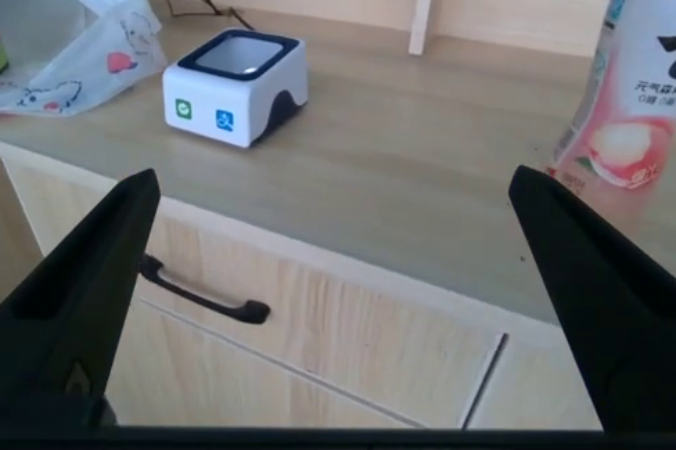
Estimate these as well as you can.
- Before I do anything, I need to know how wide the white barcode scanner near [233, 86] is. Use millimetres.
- about 136 mm
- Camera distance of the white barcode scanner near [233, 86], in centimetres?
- about 37 cm
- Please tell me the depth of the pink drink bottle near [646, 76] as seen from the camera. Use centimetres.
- about 25 cm
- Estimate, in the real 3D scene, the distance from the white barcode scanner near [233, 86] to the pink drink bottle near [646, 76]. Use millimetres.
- about 279 mm
